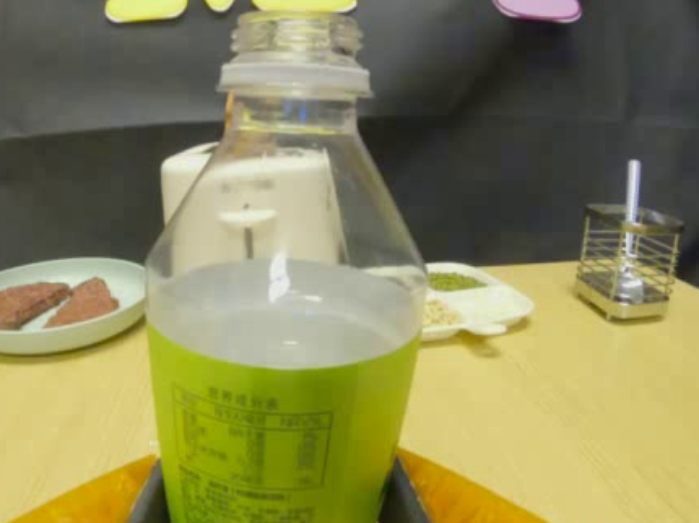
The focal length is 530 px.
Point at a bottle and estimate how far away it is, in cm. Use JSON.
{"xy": [285, 272], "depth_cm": 8.8}
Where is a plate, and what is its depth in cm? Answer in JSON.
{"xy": [31, 340], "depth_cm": 34.0}
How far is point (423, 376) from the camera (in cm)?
31.6
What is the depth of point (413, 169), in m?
0.673
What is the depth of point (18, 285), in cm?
48.2
